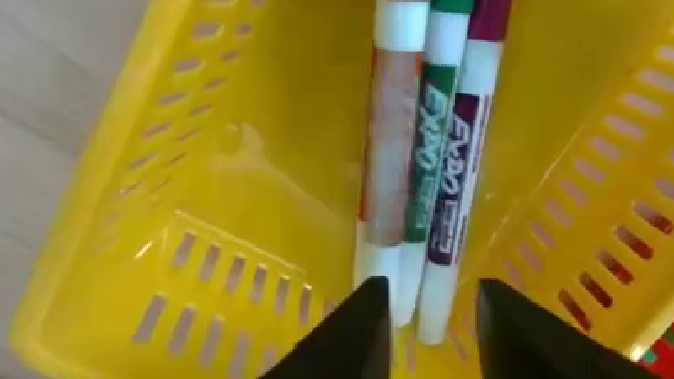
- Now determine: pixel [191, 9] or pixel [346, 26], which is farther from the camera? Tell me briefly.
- Probably pixel [346, 26].
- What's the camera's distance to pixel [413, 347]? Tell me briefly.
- It's 0.158 m away.
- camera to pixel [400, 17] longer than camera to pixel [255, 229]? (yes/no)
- No
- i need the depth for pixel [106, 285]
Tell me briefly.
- Depth: 0.121 m.
